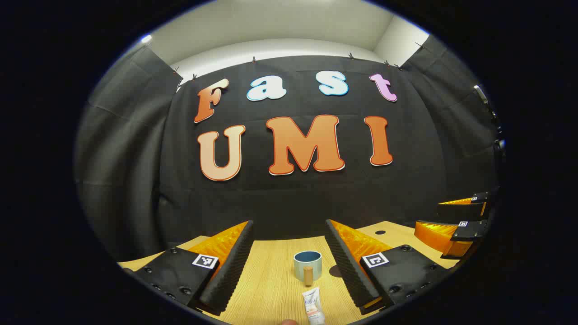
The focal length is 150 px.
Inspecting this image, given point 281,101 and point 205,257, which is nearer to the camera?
point 205,257

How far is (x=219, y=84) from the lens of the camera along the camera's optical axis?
30.33 inches

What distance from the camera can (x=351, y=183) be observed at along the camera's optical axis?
71.8cm

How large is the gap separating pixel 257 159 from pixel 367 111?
28.53 inches

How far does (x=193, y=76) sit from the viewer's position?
0.81 meters

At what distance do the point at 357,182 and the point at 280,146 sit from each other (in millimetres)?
467

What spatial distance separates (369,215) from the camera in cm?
70.6

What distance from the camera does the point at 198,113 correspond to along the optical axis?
762mm

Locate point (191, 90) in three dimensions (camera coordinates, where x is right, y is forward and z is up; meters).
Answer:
(-0.735, 0.766, 0.654)

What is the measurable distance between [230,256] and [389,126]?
1009mm

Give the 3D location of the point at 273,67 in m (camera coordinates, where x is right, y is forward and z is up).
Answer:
(-0.098, 0.756, 0.752)

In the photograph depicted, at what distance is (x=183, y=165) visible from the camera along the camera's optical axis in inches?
28.42

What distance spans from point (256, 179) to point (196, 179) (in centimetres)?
37.5

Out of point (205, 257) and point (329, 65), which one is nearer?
point (205, 257)

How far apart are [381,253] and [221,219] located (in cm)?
82.7

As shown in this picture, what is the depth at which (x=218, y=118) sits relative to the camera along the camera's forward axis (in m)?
0.74

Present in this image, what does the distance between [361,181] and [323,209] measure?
0.27 m

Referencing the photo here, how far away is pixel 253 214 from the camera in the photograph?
0.71 m

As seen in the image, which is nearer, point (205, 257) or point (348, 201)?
point (205, 257)

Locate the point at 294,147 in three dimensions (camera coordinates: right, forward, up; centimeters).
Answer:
(2.9, 71.8, 10.6)

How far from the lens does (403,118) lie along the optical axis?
72.9 centimetres
